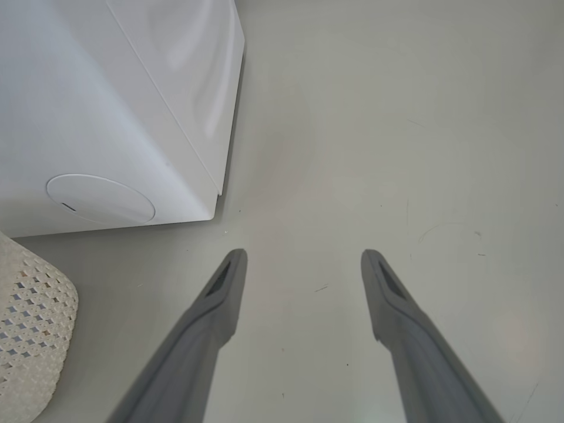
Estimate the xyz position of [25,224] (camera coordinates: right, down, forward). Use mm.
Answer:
(-328, 16, 373)

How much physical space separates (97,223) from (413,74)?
506mm

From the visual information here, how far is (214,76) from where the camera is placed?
1.259ft

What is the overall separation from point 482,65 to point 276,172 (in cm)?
36.7

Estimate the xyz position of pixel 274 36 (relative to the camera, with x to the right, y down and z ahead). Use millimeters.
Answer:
(-16, -351, 577)

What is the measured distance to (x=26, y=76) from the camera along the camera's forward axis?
0.611 ft

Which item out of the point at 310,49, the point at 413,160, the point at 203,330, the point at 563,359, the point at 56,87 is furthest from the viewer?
the point at 310,49

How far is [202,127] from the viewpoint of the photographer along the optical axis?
0.335 m

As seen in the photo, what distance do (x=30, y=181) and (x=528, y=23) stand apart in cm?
75.9

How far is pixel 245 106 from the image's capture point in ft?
1.584

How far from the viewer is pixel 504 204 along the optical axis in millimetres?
315

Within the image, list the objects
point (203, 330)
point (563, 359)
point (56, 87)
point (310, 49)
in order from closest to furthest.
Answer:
point (203, 330), point (56, 87), point (563, 359), point (310, 49)

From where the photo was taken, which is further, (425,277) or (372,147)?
(372,147)

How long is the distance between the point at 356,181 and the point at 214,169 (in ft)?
0.588

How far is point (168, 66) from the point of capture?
0.887ft

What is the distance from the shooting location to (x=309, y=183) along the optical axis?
0.382 meters

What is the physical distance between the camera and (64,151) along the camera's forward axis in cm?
25.1

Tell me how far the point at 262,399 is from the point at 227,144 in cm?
31.2

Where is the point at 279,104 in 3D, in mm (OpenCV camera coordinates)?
(-3, -173, 470)

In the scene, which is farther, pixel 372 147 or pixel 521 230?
pixel 372 147

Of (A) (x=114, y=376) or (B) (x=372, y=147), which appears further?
(B) (x=372, y=147)

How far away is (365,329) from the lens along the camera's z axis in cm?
27.9

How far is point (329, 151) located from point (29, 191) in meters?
0.351
